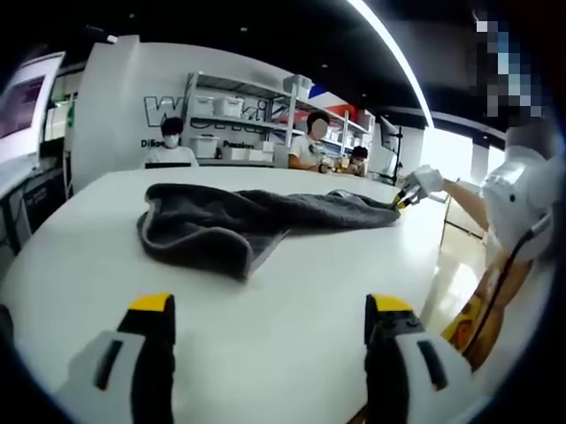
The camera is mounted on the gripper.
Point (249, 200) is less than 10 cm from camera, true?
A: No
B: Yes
A
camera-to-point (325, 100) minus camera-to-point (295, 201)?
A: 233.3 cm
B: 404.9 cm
B
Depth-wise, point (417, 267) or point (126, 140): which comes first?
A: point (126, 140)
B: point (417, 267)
B
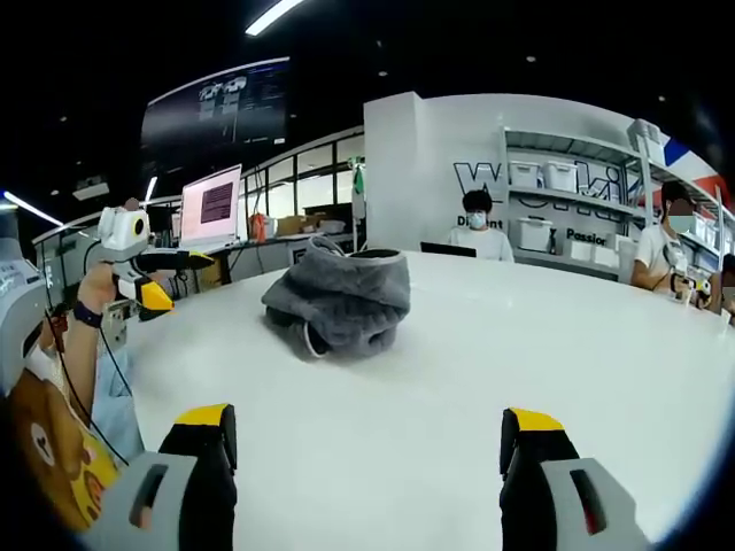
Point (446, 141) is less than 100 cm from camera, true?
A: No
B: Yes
A
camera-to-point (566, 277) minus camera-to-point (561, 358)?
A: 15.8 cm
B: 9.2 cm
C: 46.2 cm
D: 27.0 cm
C
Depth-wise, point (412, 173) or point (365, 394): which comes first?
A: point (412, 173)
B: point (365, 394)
B
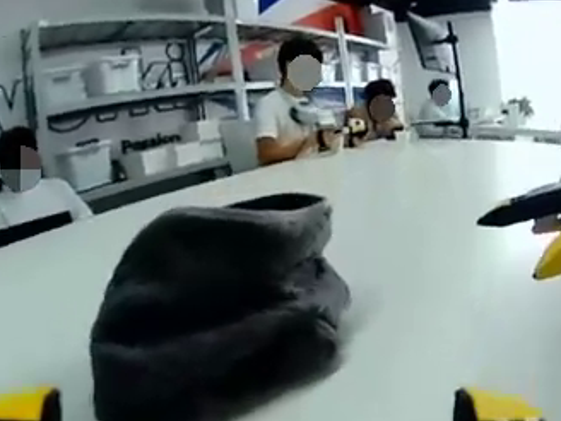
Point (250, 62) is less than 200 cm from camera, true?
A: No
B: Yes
A
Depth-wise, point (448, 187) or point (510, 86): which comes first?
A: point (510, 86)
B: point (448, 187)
B
